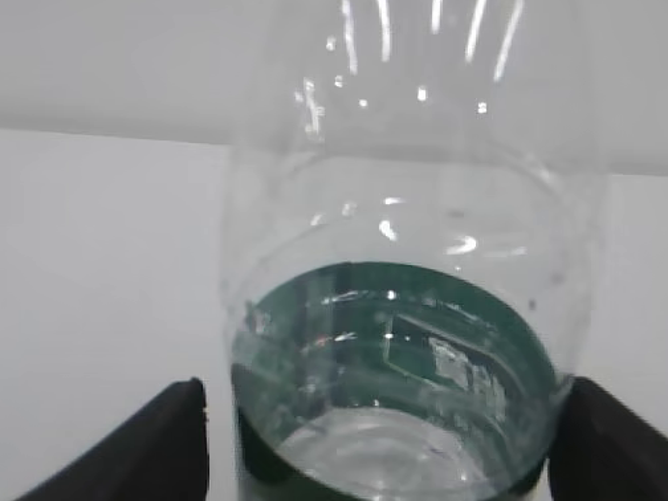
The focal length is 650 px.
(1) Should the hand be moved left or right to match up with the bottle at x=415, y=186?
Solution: Right, as far as I can tell.
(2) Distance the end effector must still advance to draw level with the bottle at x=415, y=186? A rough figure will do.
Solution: The bottle at x=415, y=186: 0.23 meters.
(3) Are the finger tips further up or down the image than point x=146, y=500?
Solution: In the image, the finger tips appear further up.
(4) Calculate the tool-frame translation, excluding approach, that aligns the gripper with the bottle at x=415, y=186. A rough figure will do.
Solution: Shift 0.03 meters to the right and 0.03 meters down.
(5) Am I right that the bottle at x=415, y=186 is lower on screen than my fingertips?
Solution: No.
